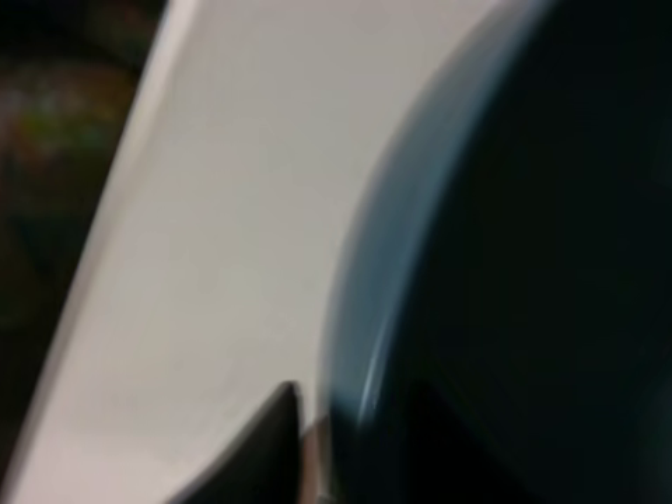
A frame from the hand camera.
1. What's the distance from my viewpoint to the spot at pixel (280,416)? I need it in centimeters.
Roughly 7.6 cm.
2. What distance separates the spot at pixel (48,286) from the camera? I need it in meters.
Roughly 1.585 m.
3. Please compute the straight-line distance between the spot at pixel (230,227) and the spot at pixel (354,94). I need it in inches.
Roughly 7.4 in.
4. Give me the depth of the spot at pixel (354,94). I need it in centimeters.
Roughly 38.3 cm.
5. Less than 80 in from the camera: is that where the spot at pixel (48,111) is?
Yes.
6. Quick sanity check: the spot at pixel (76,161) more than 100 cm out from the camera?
Yes.
